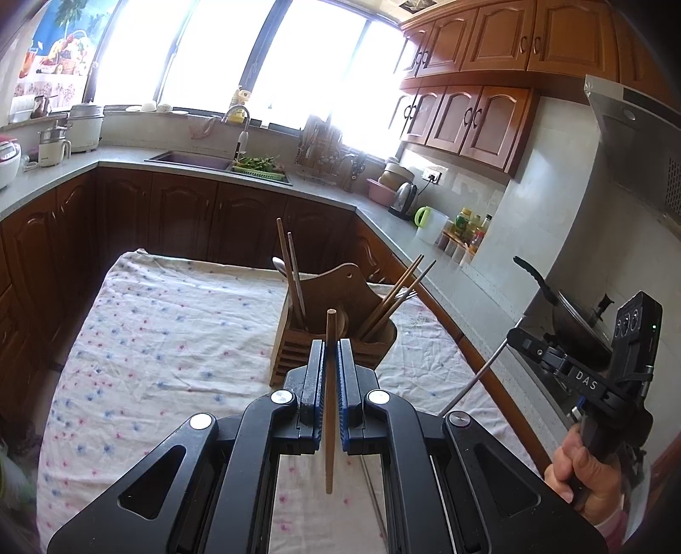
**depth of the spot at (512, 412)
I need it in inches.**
16.5 in

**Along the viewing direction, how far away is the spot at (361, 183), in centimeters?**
172.1 cm

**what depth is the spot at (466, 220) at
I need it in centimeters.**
123.4 cm

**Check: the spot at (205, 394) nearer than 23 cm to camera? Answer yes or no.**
no

